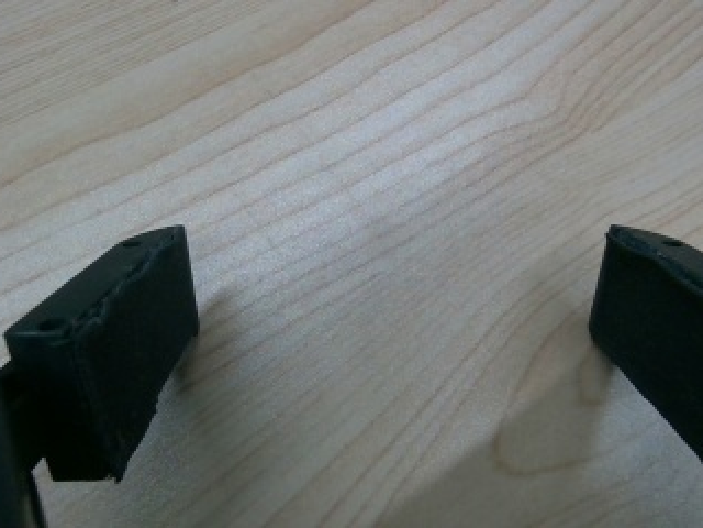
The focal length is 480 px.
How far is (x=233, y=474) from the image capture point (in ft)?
0.291

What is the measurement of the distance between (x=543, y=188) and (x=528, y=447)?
5.9cm

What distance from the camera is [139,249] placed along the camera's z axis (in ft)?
0.262

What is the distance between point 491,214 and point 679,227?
0.146 ft

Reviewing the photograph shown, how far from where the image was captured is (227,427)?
92mm

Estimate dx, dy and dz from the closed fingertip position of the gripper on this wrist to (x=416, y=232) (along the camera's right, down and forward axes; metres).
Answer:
(0.008, -0.003, 0.001)

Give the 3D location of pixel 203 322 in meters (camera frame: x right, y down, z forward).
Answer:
(-0.031, 0.012, 0.100)

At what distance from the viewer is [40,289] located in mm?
103

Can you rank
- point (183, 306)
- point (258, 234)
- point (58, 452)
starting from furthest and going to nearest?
point (258, 234) → point (183, 306) → point (58, 452)

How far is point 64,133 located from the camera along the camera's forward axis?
0.120 metres

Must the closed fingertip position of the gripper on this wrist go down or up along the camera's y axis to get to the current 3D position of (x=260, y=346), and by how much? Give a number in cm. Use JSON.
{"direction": "down", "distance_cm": 2.1}

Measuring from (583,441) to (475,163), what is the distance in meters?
0.066

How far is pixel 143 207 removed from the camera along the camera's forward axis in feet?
0.365

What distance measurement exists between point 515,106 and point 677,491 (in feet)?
0.304

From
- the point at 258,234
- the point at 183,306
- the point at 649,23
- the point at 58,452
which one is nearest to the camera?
the point at 58,452

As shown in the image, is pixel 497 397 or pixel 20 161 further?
pixel 20 161

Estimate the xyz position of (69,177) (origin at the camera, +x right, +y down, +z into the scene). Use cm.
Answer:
(-6.7, -2.1, 11.5)

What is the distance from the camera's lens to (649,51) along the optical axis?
131 mm

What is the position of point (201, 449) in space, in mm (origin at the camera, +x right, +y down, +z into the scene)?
(-28, 35, 90)

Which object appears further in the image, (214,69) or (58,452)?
(214,69)

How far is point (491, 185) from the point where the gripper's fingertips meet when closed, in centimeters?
3.0

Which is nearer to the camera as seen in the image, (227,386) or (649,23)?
(227,386)

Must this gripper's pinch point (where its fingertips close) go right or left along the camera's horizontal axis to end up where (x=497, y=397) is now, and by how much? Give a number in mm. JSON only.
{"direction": "right", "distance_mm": 22}

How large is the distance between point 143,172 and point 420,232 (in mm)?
67

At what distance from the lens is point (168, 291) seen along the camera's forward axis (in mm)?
81

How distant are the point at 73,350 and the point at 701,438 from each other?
86mm

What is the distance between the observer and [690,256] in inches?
2.87
